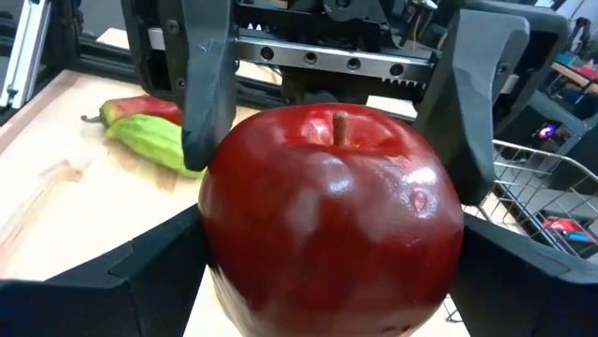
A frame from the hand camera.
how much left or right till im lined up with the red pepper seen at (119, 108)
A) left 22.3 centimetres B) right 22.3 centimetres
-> A
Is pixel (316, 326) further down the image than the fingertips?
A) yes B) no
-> A
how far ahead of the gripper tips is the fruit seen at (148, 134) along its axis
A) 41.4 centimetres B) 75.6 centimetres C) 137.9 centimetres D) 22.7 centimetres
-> D
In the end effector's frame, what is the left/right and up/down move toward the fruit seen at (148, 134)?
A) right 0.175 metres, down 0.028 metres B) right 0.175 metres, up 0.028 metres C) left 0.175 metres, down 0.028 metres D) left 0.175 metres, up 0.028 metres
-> C
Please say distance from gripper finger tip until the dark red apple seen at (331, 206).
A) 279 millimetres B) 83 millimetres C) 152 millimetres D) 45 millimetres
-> D
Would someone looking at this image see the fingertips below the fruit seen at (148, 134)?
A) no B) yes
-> B
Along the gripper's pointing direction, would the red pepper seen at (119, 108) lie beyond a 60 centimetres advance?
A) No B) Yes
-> A
